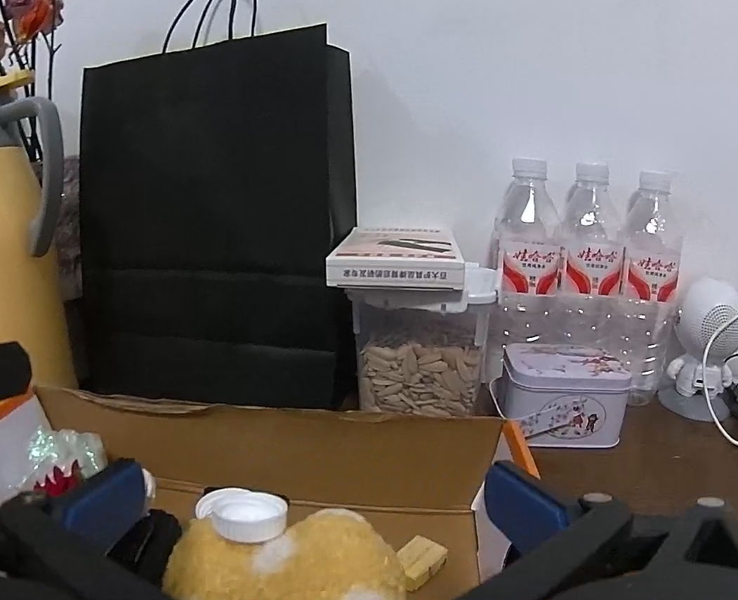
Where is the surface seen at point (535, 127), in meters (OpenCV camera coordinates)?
(0.166, -0.170, 0.478)

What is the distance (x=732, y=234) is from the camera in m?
0.466

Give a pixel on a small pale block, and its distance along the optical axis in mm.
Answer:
(420, 558), 260 mm

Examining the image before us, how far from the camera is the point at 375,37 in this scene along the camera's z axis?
0.477 m

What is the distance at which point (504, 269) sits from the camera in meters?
0.463

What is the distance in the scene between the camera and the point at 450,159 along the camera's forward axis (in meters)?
0.498

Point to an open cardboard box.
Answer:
[371,452]

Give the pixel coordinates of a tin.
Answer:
[564,403]

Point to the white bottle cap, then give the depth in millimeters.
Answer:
[245,513], 187 millimeters

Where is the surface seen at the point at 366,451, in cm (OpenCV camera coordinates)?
(-0.1, 9.1, 30.8)

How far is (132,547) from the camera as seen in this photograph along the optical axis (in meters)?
0.194

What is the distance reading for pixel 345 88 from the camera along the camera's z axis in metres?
0.455

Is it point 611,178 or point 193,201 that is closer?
point 193,201

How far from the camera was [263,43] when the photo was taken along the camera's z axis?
38.3 centimetres

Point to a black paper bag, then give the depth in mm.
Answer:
[217, 227], 430 mm

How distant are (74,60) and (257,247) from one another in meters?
0.375

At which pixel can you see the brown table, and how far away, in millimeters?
[701, 487], 330 millimeters

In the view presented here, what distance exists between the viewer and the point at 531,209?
1.535 feet

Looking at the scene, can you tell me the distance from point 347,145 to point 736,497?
0.450 m

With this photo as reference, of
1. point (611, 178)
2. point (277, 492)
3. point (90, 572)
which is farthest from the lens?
point (611, 178)

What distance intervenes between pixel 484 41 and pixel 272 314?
1.097 ft

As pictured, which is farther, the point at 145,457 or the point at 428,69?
the point at 428,69

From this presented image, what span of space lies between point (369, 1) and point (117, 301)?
1.276ft
